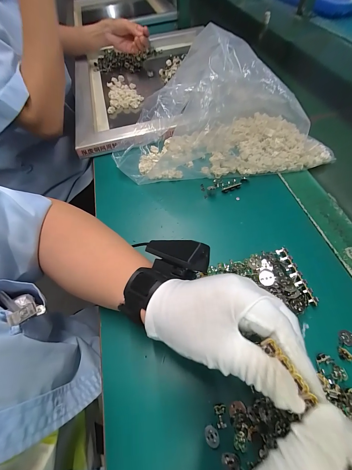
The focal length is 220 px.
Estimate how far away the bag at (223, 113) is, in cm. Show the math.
Endpoints: (112, 154), (333, 154)
Physical span ≈ 35.4 cm
Span in pixels = 333 − 112 = 221 px
Distance = focal length × physical span ÷ span in pixels = 220 × 35.4 ÷ 221 = 35.2 cm
